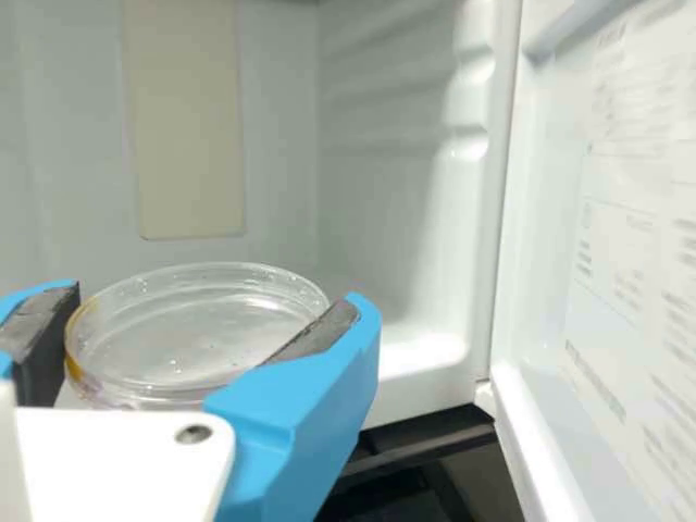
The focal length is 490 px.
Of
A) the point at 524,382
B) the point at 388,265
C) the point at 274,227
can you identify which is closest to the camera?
the point at 524,382

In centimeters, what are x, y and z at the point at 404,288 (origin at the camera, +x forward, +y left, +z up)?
(39.4, -4.5, -2.3)

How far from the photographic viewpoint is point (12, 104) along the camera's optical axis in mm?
420

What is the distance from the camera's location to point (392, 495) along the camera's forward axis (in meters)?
0.306

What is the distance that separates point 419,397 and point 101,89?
1.256 feet

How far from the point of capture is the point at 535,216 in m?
0.274

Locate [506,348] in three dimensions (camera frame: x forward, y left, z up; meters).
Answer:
(0.307, -0.099, -0.055)

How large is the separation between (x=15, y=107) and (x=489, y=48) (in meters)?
0.392

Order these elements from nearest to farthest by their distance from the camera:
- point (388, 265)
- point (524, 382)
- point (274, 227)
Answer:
point (524, 382) → point (388, 265) → point (274, 227)

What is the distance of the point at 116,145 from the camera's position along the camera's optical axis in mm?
459

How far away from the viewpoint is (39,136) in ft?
1.423

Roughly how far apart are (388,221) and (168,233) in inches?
9.16

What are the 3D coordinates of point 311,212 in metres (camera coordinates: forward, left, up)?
(0.542, 0.040, 0.053)

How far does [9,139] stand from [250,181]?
0.693 feet

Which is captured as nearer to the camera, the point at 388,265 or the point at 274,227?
the point at 388,265

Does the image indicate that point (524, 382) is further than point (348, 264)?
No

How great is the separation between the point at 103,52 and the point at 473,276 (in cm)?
37.7

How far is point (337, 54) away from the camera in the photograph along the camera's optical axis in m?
0.468

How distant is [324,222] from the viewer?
0.530 meters

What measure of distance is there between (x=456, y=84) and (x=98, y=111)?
1.066 feet

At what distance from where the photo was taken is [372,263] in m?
0.444

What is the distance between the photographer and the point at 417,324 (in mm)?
372

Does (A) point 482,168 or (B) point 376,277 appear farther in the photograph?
(B) point 376,277
